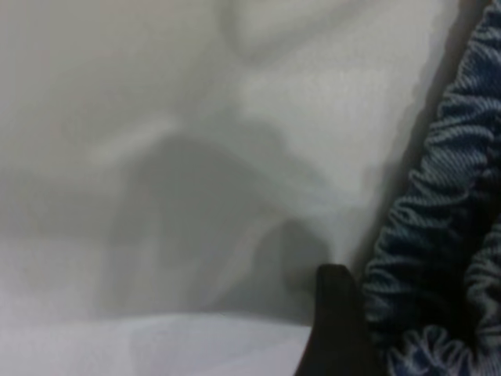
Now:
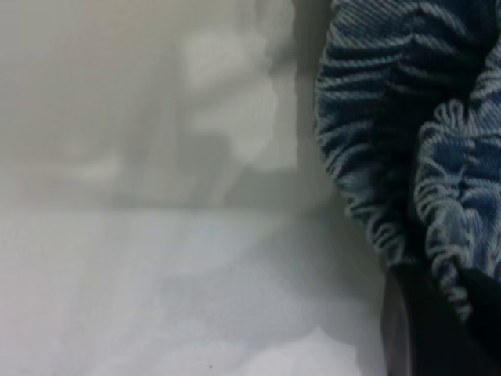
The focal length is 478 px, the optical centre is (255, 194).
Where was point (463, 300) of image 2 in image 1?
on the gripper
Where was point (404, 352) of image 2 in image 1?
on the gripper
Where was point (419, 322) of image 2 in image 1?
on the gripper
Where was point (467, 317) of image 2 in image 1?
on the gripper
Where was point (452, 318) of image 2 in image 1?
on the gripper
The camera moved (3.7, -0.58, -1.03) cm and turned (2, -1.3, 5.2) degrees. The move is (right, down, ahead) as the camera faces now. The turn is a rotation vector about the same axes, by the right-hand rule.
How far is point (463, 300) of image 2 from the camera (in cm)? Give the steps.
Same point in image 1: it moves with the camera, so can't triangulate
Estimated depth ≈ 10.5 cm
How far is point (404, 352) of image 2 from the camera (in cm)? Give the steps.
Same point in image 1: it moves with the camera, so can't triangulate
Estimated depth ≈ 8.8 cm
